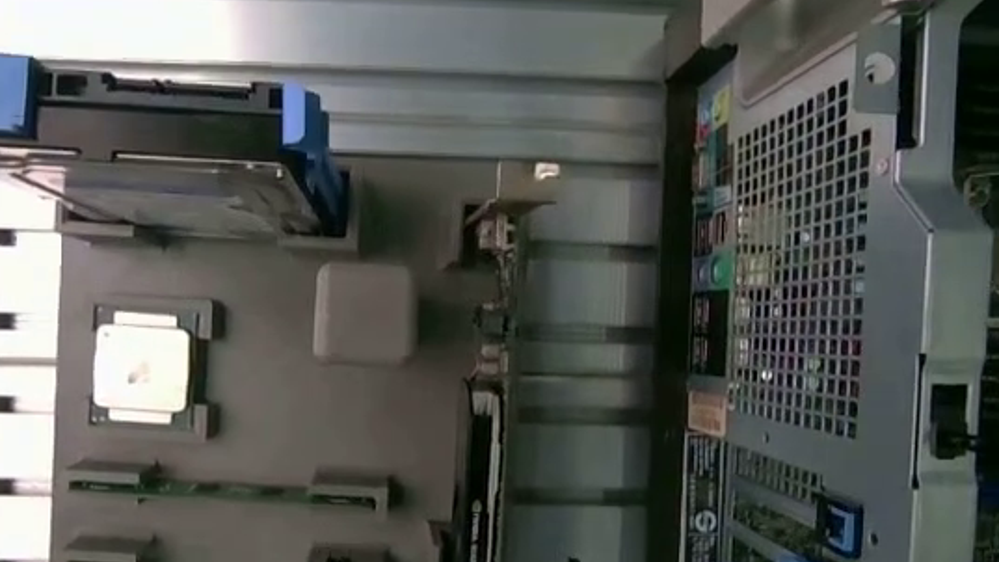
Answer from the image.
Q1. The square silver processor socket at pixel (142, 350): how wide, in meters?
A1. About 0.043 meters

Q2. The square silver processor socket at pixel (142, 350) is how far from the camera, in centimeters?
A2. About 32.8 centimeters

